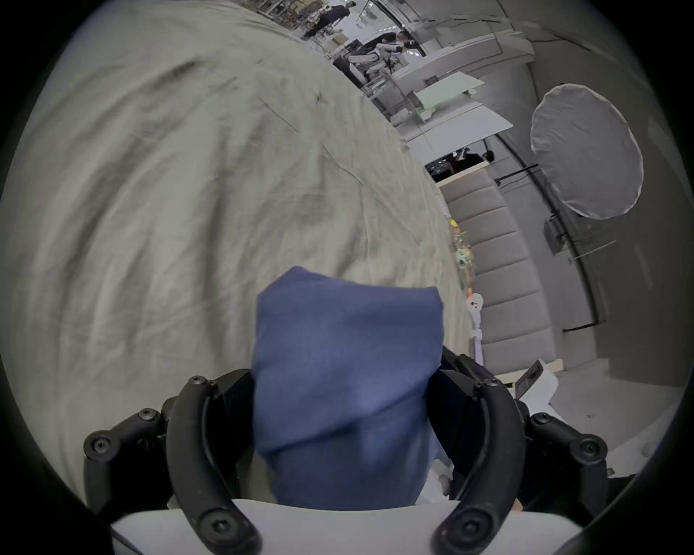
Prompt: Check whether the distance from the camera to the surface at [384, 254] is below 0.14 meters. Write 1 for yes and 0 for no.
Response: 0

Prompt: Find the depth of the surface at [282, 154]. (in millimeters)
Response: 142 millimeters.

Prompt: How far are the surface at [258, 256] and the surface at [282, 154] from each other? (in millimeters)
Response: 95 millimeters.

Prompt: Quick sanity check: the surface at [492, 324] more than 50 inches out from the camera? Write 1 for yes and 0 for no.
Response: 0

